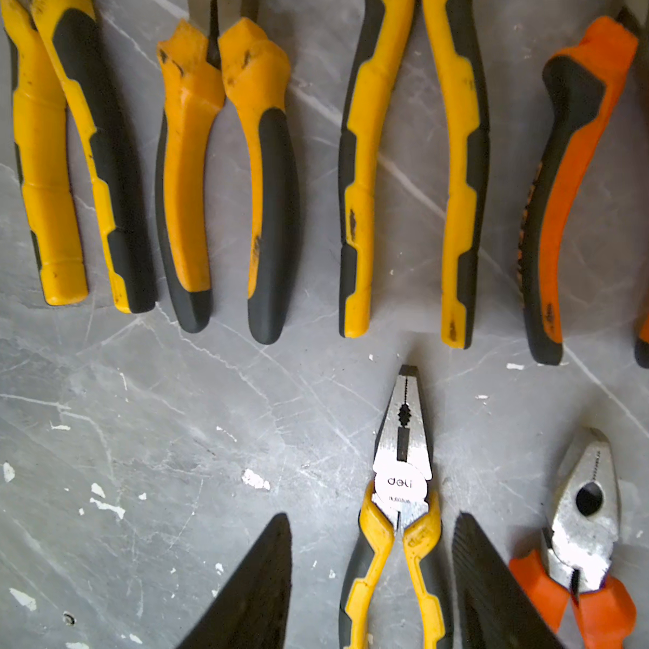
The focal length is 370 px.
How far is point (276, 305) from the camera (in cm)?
14.6
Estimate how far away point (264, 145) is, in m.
0.13
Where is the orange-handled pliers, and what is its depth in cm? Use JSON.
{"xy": [561, 573], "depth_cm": 13.8}
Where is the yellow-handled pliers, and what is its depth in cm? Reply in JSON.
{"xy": [59, 68], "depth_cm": 14.2}
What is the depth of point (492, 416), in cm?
14.9
